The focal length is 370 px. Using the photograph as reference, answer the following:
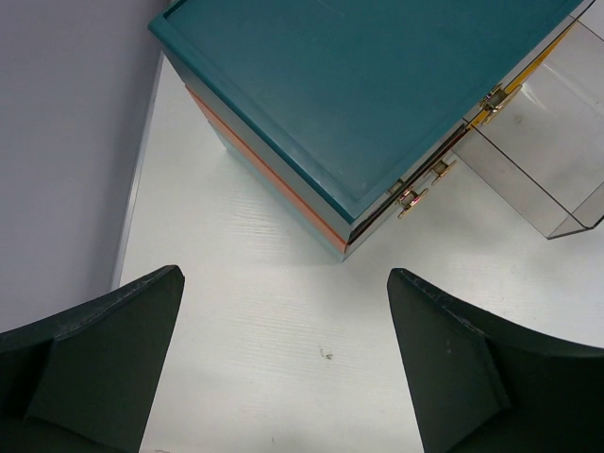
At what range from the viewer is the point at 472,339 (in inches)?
3.13

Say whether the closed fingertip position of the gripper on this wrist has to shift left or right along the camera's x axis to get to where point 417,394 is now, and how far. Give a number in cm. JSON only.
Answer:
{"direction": "right", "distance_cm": 4.3}

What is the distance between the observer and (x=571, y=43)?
512mm

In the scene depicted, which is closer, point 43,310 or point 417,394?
point 417,394

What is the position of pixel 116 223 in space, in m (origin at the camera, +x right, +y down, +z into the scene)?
(-0.252, -0.013, 0.508)

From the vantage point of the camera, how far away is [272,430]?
433 millimetres

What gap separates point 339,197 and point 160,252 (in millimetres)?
331

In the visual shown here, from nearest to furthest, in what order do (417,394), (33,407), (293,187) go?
(33,407), (417,394), (293,187)

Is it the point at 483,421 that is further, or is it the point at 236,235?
the point at 236,235

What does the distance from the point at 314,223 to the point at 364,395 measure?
21.9cm

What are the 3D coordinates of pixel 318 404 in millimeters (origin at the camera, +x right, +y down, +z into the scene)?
(24, 203, 435)

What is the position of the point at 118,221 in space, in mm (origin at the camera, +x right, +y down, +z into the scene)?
(-251, -16, 510)

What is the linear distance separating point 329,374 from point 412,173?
27.8cm

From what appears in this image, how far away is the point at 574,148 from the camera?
47.8 centimetres

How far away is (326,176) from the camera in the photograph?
0.819ft

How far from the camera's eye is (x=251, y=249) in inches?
19.07

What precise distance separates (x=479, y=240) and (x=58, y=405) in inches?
18.79

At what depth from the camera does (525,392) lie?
61mm

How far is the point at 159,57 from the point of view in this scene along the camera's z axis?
22.26 inches

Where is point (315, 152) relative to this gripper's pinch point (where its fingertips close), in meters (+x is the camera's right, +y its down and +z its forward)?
(0.017, -0.072, 0.104)

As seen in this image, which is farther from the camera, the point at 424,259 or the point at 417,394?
the point at 424,259

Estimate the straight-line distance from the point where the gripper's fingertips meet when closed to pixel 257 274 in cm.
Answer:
33.3

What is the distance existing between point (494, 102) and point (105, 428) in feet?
1.060

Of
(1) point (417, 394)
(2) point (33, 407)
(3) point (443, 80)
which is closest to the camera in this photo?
(2) point (33, 407)

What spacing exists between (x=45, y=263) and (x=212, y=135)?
265 millimetres

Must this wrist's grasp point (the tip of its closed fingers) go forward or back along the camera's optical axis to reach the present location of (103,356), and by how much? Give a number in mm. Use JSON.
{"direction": "back", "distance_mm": 59}

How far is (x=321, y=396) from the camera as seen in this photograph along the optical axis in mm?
437
